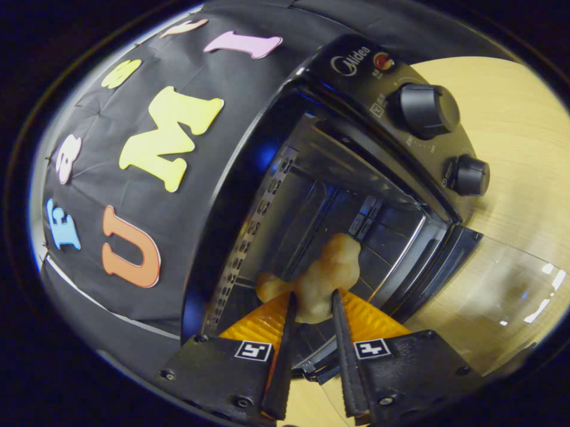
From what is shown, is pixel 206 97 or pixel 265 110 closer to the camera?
pixel 265 110

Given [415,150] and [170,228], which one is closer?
[415,150]

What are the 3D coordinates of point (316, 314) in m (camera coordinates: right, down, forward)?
(0.019, 0.076, 0.108)

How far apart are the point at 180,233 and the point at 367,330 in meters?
0.60

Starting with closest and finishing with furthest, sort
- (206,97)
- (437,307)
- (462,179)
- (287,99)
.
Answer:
(287,99) → (462,179) → (437,307) → (206,97)

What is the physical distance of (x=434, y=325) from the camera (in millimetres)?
106

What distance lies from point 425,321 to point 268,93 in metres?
0.67

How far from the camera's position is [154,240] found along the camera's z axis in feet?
1.70

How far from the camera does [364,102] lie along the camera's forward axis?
0.192ft

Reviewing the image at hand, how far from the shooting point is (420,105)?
0.180ft

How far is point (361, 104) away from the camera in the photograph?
58 millimetres

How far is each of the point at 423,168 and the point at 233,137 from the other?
0.53m

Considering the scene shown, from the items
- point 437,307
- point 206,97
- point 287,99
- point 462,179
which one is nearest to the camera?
point 287,99

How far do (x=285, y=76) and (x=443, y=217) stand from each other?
625mm

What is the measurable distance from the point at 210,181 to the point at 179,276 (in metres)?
0.37

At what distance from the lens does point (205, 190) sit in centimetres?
52.7

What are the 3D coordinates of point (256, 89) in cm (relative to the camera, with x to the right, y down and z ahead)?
(-10.4, -43.1, 46.2)

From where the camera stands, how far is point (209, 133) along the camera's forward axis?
48.8cm

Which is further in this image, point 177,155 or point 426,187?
point 177,155

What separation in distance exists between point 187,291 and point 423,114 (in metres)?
0.15

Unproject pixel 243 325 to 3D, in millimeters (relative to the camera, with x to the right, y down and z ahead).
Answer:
(-23, 64, 78)

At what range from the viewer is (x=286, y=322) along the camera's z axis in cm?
8.5

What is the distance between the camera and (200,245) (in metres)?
0.08
